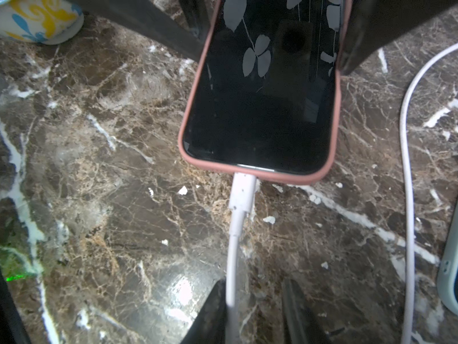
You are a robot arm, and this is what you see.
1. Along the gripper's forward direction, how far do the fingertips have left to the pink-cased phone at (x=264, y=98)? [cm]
3.4
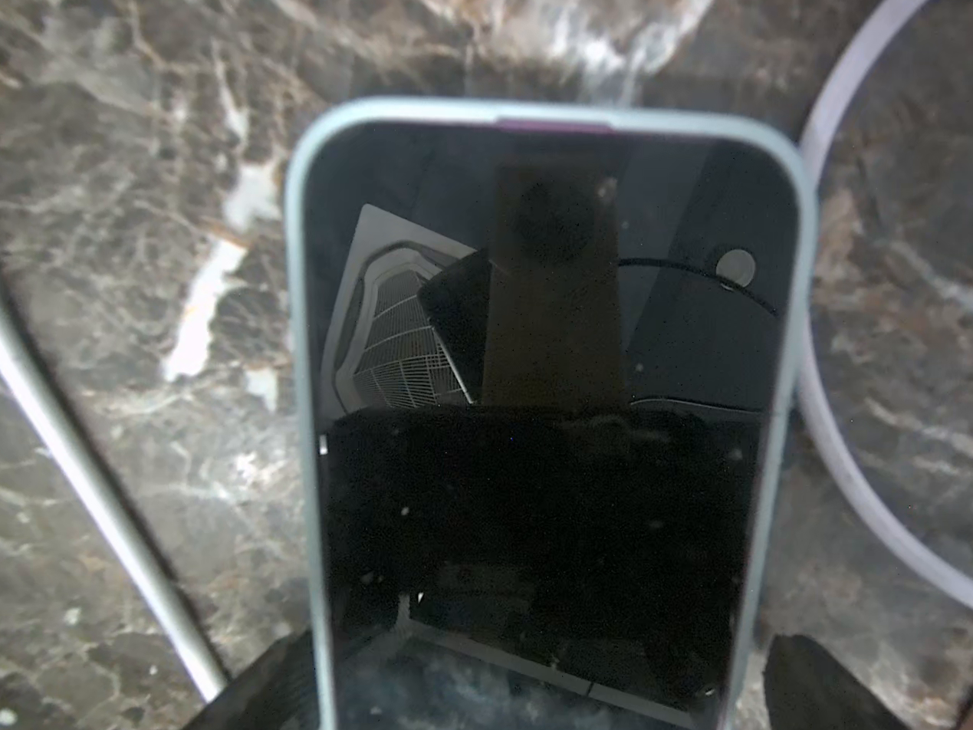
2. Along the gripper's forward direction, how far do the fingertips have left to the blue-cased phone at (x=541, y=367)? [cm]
0.7
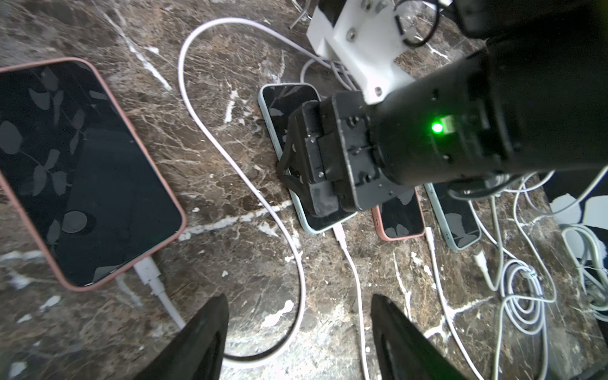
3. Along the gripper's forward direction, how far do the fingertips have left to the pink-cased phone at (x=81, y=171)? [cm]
7.1
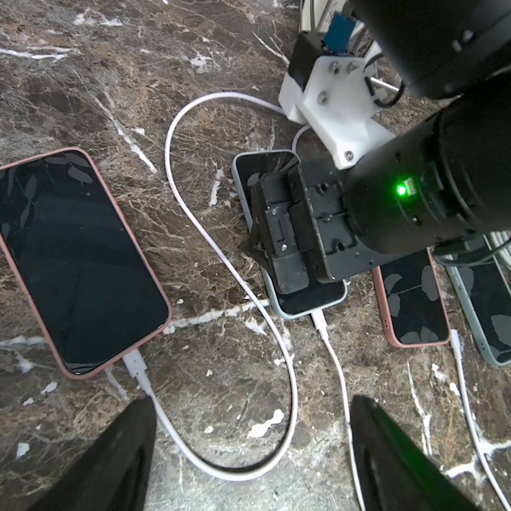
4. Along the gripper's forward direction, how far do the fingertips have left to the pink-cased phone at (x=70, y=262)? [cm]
10.9
